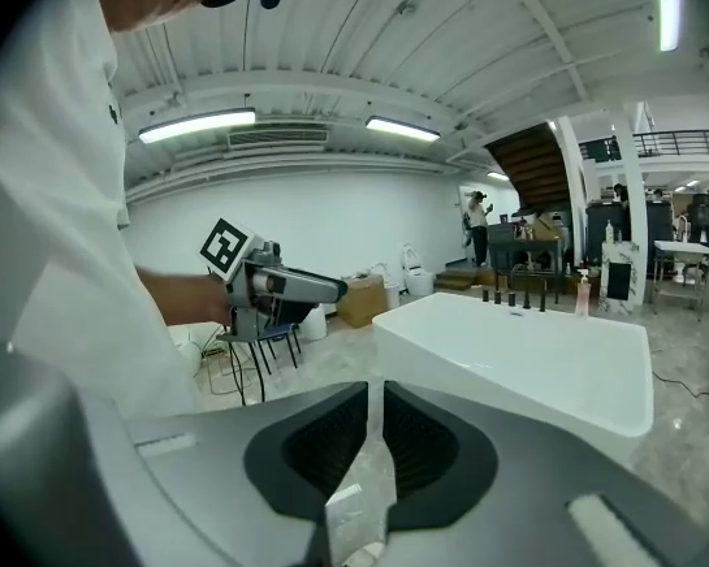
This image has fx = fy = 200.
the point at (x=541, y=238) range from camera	214 cm
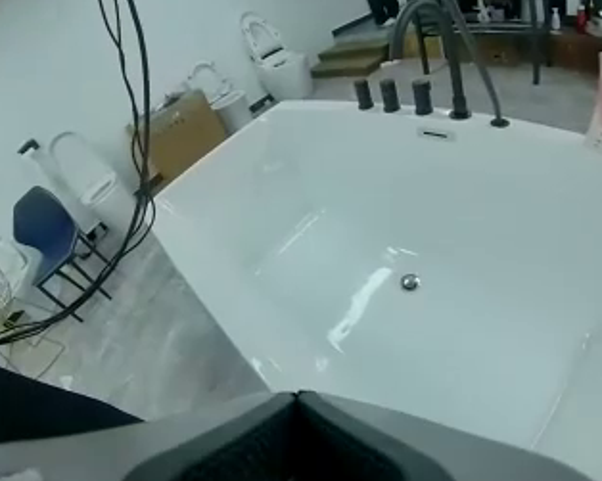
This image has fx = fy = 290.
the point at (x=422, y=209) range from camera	84 cm
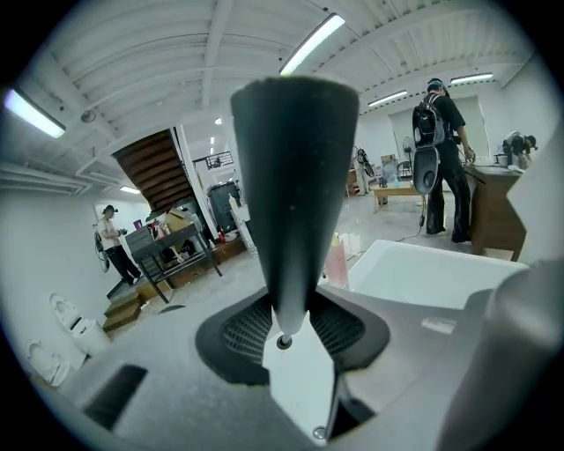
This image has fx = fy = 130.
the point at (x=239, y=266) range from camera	193 cm
